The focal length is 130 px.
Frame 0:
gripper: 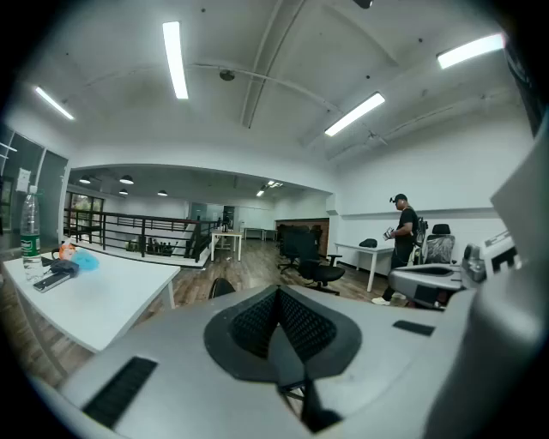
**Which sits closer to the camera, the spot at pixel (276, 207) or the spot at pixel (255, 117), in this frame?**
From the camera's viewpoint, the closer of the spot at pixel (276, 207) and the spot at pixel (255, 117) is the spot at pixel (255, 117).

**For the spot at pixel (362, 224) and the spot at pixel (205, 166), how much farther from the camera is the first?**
The extra depth of the spot at pixel (362, 224) over the spot at pixel (205, 166) is 0.48 m.

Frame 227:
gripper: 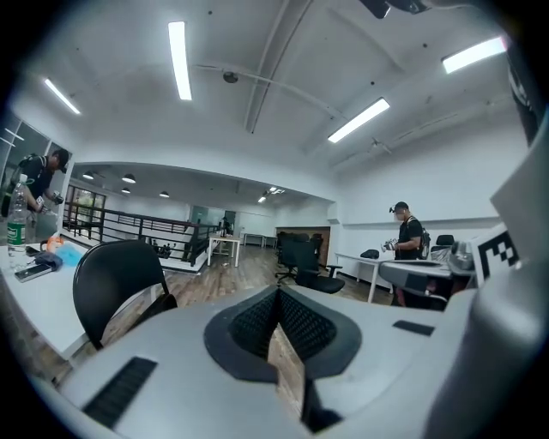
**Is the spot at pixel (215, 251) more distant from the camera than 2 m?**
Yes

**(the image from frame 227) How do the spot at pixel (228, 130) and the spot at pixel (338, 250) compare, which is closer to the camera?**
Weighing the spot at pixel (228, 130) against the spot at pixel (338, 250) for camera distance, the nearer is the spot at pixel (228, 130).

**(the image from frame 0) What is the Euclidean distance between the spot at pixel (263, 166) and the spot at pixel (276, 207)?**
Measured in 3D, the distance from the spot at pixel (263, 166) to the spot at pixel (276, 207) is 3.18 m.

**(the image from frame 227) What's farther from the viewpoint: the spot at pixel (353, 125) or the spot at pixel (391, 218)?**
In terms of distance to the camera, between the spot at pixel (353, 125) and the spot at pixel (391, 218) the larger belongs to the spot at pixel (391, 218).

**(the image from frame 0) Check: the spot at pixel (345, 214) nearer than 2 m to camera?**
No

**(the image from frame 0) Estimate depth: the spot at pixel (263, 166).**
From the lens, the spot at pixel (263, 166) is about 3.08 m away.

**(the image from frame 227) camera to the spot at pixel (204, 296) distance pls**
The distance between the camera and the spot at pixel (204, 296) comes out to 1.64 m.

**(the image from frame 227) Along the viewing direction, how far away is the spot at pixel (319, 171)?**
The distance between the camera and the spot at pixel (319, 171) comes out to 3.62 m.

